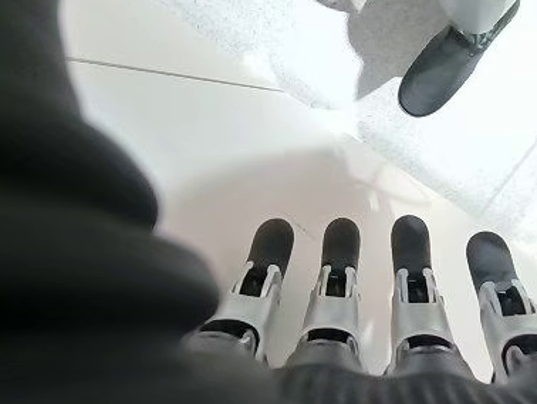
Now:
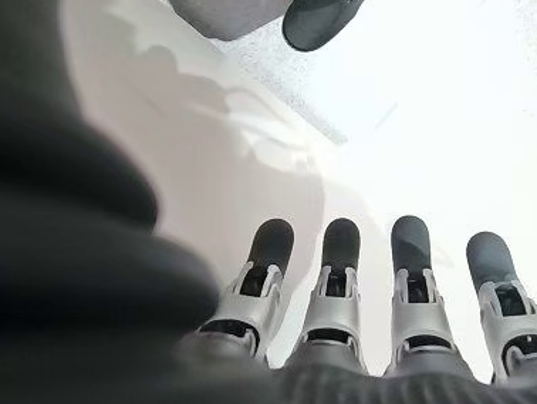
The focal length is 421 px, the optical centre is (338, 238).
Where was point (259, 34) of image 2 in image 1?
[375, 106]
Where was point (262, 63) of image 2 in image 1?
[379, 133]
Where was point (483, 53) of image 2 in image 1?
out of view
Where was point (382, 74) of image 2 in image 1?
[507, 129]
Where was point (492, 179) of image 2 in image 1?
out of view
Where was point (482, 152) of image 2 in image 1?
out of view
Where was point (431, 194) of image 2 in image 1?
out of view
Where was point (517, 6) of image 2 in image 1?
out of view
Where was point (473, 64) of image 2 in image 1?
out of view
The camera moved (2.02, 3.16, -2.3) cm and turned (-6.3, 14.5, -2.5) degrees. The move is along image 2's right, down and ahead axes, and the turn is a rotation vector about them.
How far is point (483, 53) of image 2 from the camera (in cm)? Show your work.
In image 1: out of view, so can't triangulate
Estimated depth ≈ 56.1 cm
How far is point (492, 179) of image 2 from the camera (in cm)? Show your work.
In image 1: out of view, so can't triangulate
Estimated depth ≈ 62.1 cm
